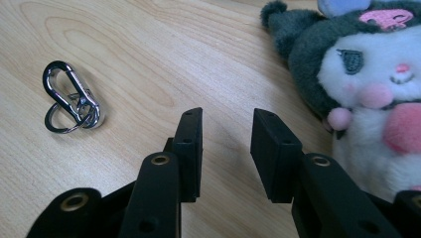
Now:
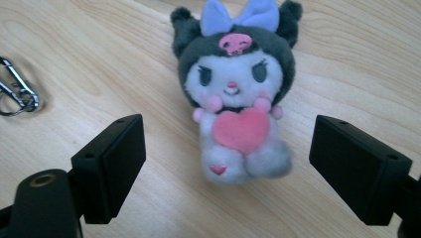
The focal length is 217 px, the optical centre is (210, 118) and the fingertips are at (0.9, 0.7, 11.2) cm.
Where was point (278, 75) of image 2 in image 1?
out of view
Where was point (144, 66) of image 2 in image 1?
[228, 71]
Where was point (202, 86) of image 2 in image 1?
[348, 75]
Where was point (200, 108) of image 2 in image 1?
[341, 108]
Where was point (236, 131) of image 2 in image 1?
out of view
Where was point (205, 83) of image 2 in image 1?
[352, 71]
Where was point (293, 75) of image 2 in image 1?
out of view
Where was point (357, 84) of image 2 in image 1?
out of view
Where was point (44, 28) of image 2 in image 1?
[108, 35]
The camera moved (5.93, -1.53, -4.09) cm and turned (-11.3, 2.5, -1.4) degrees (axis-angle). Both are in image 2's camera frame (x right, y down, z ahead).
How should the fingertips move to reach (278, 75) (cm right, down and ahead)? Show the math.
In image 1: out of view, so can't triangulate
Depth by eye ≈ 12.1 cm
Right of the camera = (x - centre x) * depth / focal length = (278 - 210) * 12.1 / 217 = 3.8 cm
Down from the camera = (y - centre y) * depth / focal length = (75 - 118) * 12.1 / 217 = -2.4 cm
From the fingertips = (right, down, depth) - fingertips = (3.8, -2.4, 12.1) - (0.9, 0.7, 11.2) = (2.9, -3.1, 0.9) cm
If I closed now, would that point be between the fingertips? no
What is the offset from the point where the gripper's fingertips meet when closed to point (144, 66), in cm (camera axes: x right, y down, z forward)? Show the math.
In image 1: (228, 71)
Lens distortion: small
Corrected for the turn = (228, 71) rotated by (11.3, -2.5, 1.4) degrees = (221, 24)
Parallax in x = 221 - 144 = 77 px
Pixels from centre = 221 - 210 = 11 px
Depth = (focal length * move right - pixels from centre * move ahead) / parallax = (217 * 5.93 - 11 * (-4.09)) / 77 = (1286.81 - (-44.99)) / 77 = 1331.8 / 77 = 17.3 cm
Right of the camera = (x - centre x) * depth / focal length = (144 - 210) * 17.3 / 217 = -5.3 cm
Down from the camera = (y - centre y) * depth / focal length = (66 - 118) * 17.3 / 217 = -4.1 cm
From the fingertips = (right, down, depth) - fingertips = (-5.3, -4.1, 17.3) - (0.9, 0.7, 11.2) = (-6.2, -4.8, 6.1) cm
If I closed now, would that point be between the fingertips? no
